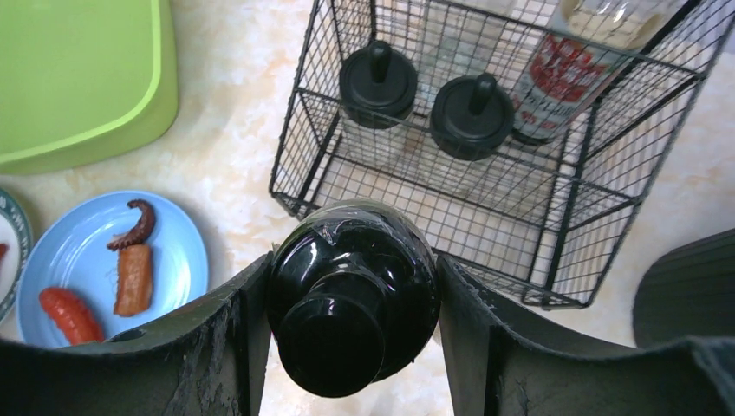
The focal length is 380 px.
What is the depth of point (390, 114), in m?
0.29
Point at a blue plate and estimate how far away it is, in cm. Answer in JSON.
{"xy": [72, 263], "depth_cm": 40.5}
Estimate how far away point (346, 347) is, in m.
0.10
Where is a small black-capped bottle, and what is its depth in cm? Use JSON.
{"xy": [353, 299], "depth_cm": 10.1}
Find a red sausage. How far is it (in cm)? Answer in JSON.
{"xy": [65, 308], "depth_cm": 37.1}
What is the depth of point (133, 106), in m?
0.46
